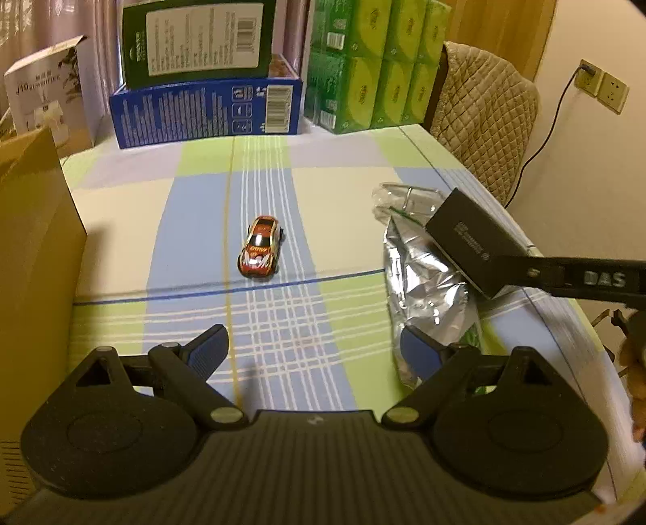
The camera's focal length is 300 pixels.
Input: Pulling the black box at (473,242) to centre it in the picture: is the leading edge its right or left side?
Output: left
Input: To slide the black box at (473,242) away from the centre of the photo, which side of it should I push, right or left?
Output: left
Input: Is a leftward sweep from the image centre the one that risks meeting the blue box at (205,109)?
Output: yes
